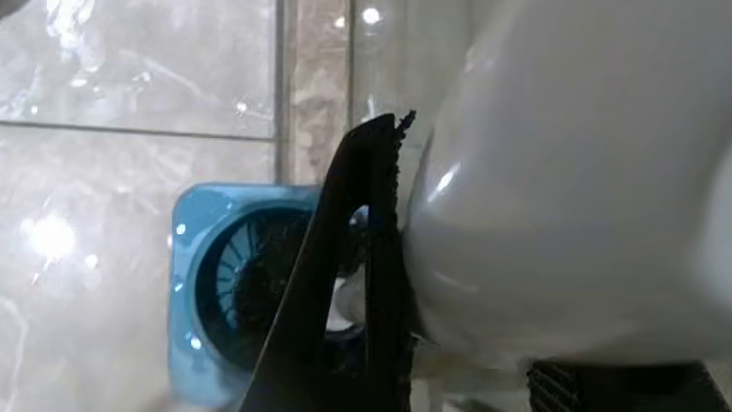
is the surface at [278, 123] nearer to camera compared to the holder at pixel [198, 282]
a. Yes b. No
b.
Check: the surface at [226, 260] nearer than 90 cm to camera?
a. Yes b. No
a.
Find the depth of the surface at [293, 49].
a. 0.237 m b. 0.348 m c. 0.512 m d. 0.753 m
c.
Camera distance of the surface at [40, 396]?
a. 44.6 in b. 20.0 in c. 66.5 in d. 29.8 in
b.
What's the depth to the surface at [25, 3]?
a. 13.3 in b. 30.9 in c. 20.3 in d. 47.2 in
c.
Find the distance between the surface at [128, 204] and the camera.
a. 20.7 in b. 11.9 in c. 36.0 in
a.
